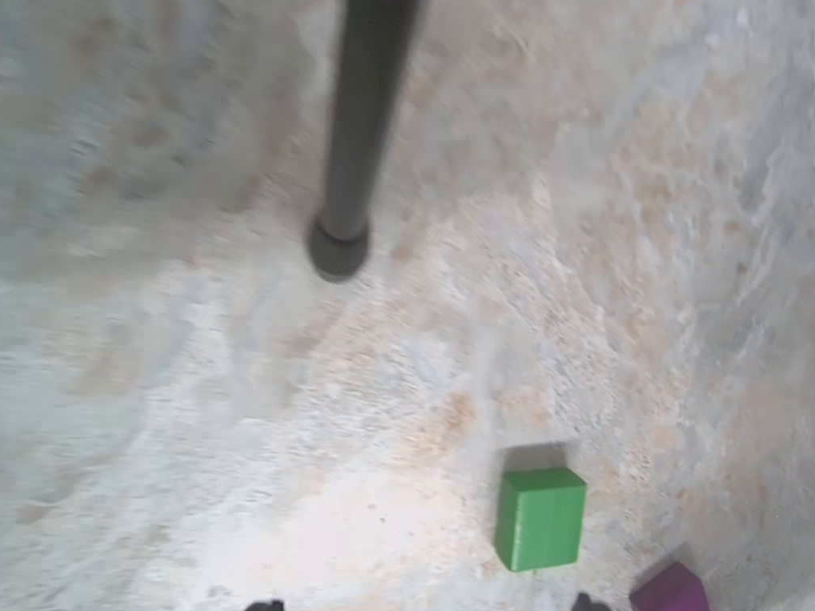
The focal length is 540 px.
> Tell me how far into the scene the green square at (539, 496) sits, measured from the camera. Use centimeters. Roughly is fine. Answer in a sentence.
The z-distance from the camera to the green square at (539, 496) is 19 cm.
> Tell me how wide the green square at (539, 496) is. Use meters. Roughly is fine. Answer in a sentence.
In reality, the green square at (539, 496) is 0.03 m wide.
